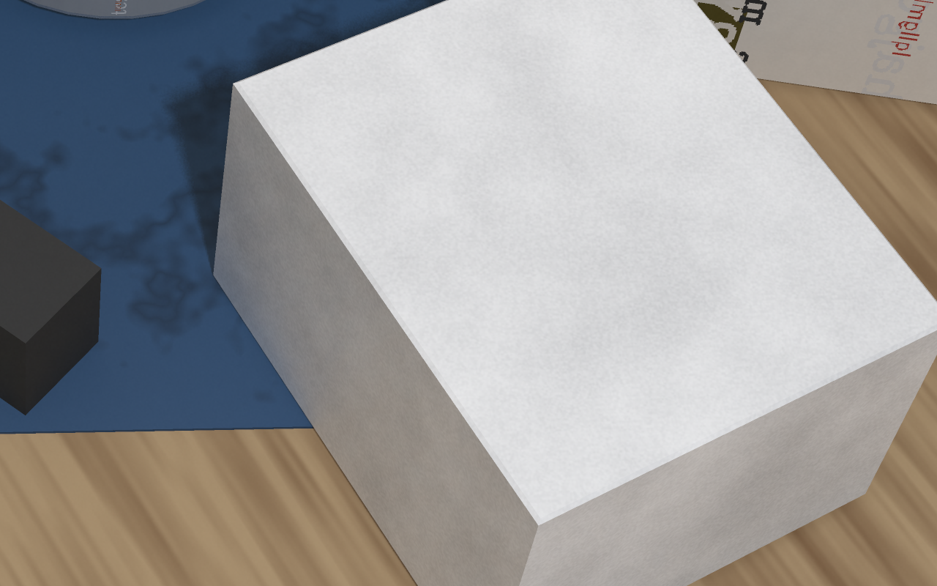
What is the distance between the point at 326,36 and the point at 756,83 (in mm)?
124

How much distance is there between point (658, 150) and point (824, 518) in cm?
9.4

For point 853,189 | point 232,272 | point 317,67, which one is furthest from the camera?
point 853,189

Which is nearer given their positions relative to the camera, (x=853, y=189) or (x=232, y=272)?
(x=232, y=272)

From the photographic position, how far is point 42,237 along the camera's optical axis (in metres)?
0.554

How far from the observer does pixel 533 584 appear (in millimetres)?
507

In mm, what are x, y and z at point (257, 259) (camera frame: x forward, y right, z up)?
(559, -44, 7)

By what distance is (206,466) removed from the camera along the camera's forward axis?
1.842ft

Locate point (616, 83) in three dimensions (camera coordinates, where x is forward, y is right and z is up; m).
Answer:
(0.545, 0.030, 0.043)

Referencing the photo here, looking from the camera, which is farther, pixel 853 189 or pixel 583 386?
pixel 853 189

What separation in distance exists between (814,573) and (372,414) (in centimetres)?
10.4

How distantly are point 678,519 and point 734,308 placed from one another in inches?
1.70

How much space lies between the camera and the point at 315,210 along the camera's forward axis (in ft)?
1.705

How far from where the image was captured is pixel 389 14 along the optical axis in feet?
2.090

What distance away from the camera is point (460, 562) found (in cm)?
52.5

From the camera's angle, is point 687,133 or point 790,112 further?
point 790,112

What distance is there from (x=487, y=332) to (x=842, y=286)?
0.237 ft

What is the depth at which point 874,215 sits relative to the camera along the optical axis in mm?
624

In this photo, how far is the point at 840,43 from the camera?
0.628 meters

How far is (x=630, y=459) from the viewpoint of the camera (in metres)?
0.494

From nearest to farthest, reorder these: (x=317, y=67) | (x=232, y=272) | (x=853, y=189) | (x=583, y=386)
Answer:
(x=583, y=386), (x=317, y=67), (x=232, y=272), (x=853, y=189)

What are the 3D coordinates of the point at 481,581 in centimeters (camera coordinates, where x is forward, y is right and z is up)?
(51.9, 0.2, -5.6)

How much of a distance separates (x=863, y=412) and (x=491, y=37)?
107 millimetres
